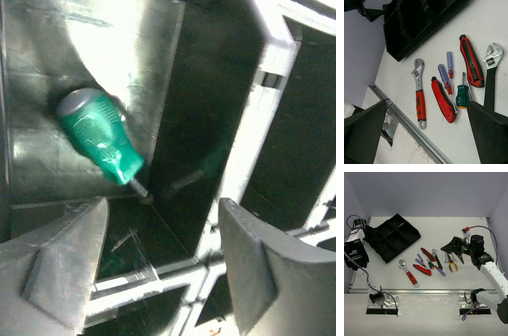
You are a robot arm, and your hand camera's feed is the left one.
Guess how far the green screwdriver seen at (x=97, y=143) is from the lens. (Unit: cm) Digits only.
16.2
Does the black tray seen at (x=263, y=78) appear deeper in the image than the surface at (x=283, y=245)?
yes
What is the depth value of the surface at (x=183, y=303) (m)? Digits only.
0.185
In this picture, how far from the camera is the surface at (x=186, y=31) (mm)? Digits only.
169
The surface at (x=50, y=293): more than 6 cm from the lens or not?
yes
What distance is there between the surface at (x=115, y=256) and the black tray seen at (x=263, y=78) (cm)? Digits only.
12.9
